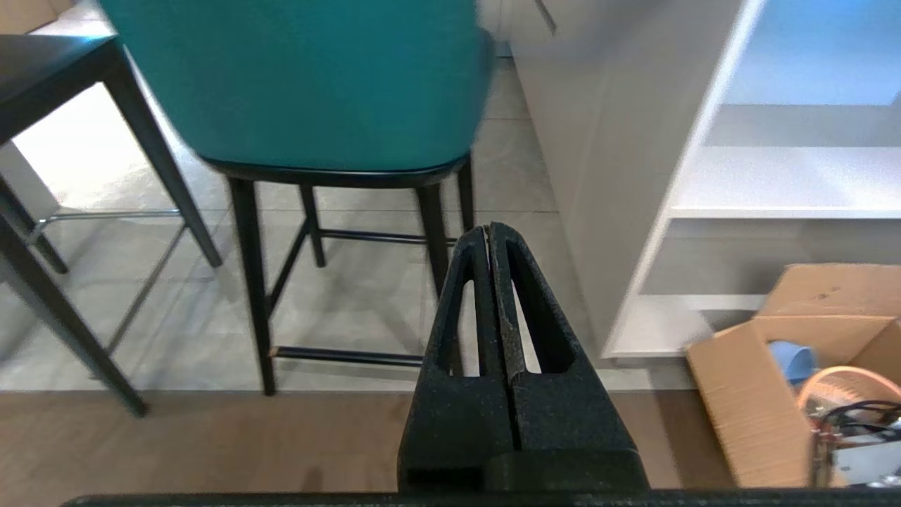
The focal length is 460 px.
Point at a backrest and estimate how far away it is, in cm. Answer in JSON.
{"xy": [298, 83], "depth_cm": 44.0}
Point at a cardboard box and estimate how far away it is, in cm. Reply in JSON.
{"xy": [830, 310], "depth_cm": 78.5}
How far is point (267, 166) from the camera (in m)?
0.542
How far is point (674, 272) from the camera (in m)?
1.034
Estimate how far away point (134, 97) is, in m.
0.868
